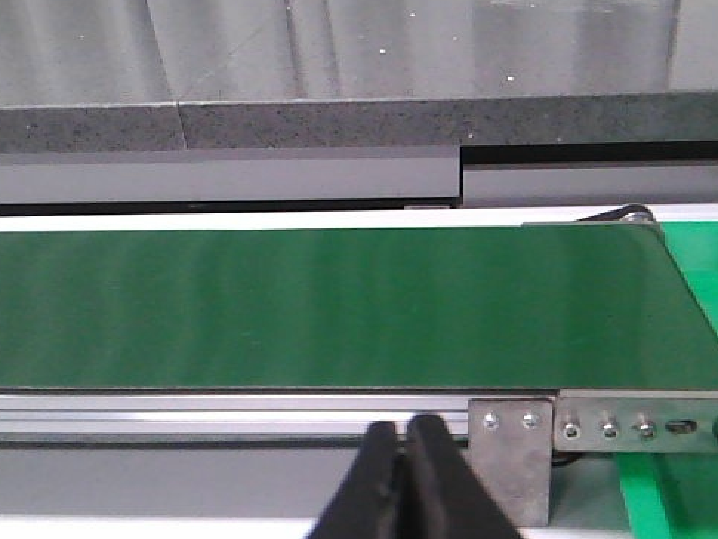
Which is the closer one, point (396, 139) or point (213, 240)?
point (213, 240)

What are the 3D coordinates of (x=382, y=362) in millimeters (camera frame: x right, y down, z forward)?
(10, 39, 310)

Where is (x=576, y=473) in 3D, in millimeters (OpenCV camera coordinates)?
(103, 96, 340)

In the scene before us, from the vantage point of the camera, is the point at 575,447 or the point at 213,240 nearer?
the point at 575,447

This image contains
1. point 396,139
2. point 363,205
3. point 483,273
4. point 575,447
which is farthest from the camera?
point 363,205

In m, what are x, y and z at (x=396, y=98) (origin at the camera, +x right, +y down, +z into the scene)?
(0.029, -0.132, 0.565)

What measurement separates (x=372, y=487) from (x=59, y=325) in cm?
30.1

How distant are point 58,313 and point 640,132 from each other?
425 mm

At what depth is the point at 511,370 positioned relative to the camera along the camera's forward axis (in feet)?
0.976

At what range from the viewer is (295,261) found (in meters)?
0.394

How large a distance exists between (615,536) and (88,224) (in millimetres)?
485

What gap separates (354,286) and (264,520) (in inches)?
4.62

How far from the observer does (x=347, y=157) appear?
0.599 meters

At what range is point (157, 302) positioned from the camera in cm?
36.7

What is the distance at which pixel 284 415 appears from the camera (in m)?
0.300

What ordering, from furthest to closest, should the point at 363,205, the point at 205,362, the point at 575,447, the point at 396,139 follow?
1. the point at 363,205
2. the point at 396,139
3. the point at 205,362
4. the point at 575,447

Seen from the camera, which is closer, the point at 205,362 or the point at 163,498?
the point at 205,362

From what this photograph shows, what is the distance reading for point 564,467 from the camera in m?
0.343

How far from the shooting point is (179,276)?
0.390 meters

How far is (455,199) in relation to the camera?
616 mm

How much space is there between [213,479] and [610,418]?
0.189m

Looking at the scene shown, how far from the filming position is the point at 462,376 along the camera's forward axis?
0.296 m

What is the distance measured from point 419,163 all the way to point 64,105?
0.283m
